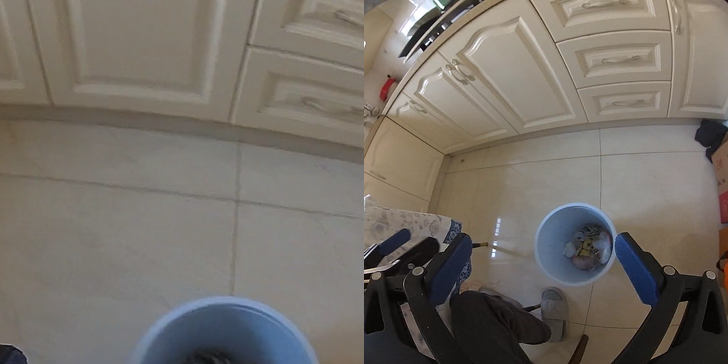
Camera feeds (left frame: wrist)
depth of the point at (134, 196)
0.848 m
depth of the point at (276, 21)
0.653 m
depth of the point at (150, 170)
0.887 m
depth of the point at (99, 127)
0.938 m
